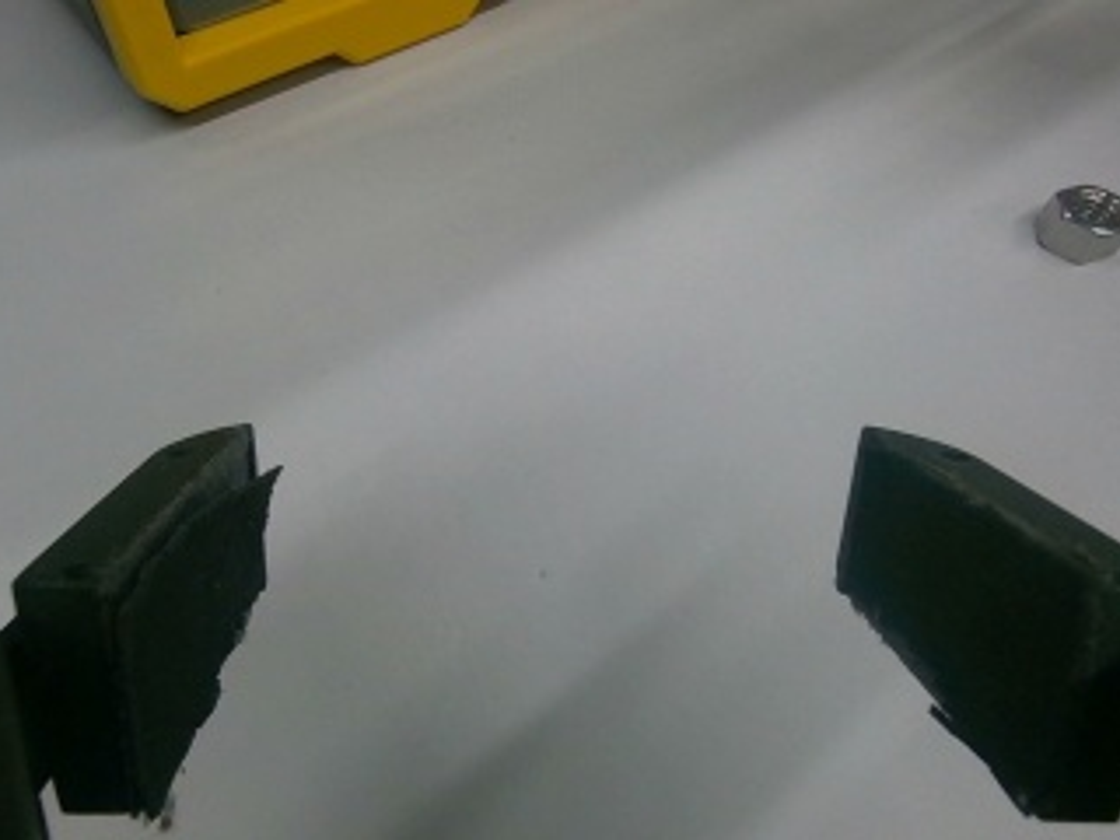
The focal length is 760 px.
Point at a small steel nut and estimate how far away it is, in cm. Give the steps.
Location: (1086, 218)
Edges: (1052, 196), (1116, 250)
Apparent size = sqrt((1116 - 1052)^2 + (250 - 196)^2) = 84 px
Real size ≈ 2.4 cm
Depth = focal length * real size / apparent size = 760 * 2.4 / 84 = 21.7 cm
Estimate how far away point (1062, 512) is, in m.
0.08
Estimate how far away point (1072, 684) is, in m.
0.07
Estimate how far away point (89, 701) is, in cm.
6.6
